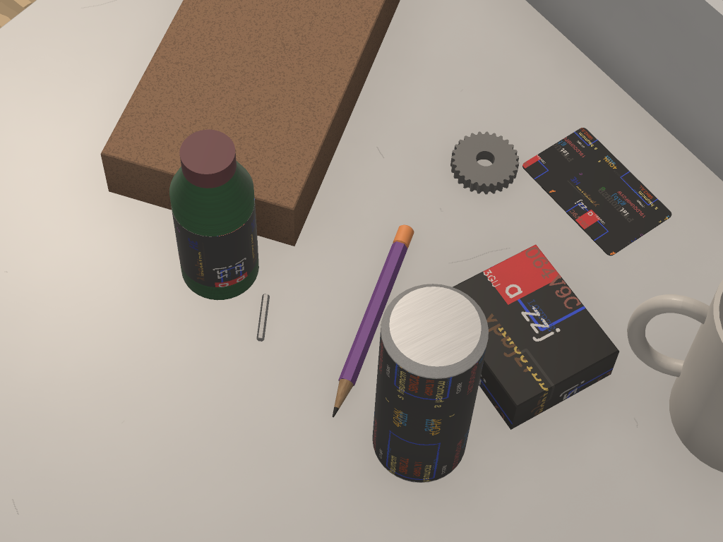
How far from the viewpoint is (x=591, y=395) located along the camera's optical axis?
2.718 feet

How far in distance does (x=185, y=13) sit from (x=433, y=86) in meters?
0.169

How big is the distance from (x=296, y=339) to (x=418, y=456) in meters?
0.121

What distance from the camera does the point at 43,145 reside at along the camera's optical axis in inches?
35.95

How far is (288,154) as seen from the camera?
2.832ft

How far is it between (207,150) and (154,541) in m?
0.214

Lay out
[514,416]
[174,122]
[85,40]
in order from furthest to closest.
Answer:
[85,40], [174,122], [514,416]

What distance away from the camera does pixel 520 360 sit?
80.6 cm

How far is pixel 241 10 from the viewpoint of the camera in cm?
92.3

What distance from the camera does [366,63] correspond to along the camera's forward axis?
0.931 m

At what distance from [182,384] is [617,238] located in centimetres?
28.3

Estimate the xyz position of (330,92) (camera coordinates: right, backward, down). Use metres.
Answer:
(-0.019, -0.890, -0.112)

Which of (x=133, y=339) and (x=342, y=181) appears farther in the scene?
(x=342, y=181)

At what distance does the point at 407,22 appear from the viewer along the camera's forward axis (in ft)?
3.203

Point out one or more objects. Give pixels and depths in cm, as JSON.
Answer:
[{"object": "mug", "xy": [691, 374], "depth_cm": 77.7}, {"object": "card", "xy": [596, 191], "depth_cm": 90.4}]

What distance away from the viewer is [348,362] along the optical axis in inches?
32.50

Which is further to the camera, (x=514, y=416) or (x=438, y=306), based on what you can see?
(x=514, y=416)

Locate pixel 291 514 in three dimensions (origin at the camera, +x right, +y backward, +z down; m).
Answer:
(-0.038, -0.785, 0.134)
